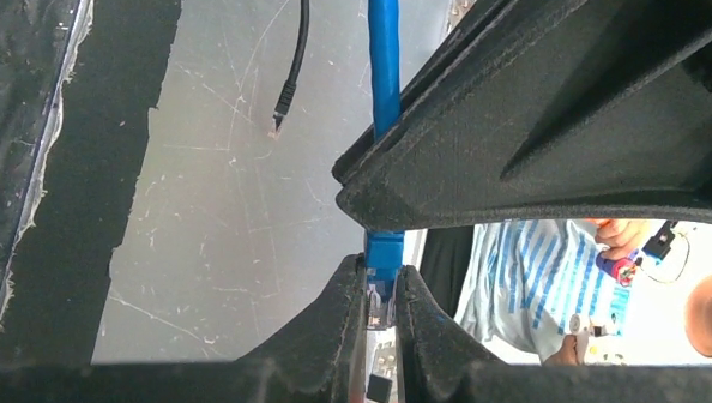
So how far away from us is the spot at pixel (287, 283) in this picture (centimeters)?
The camera is separated from the spot at pixel (287, 283) by 44.4 centimeters.
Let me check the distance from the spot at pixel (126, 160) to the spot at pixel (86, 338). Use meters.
The straight-line distance between the spot at pixel (126, 160) and the spot at pixel (86, 338) is 0.100 meters.
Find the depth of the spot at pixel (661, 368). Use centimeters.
In this image, the depth of the spot at pixel (661, 368) is roughly 3.2 centimeters.
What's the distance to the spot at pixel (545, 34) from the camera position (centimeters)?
The depth of the spot at pixel (545, 34) is 9.8 centimeters.
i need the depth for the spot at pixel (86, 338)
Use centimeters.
The estimated depth of the spot at pixel (86, 338) from the camera is 28.9 centimeters.
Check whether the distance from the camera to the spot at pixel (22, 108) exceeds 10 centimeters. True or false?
True
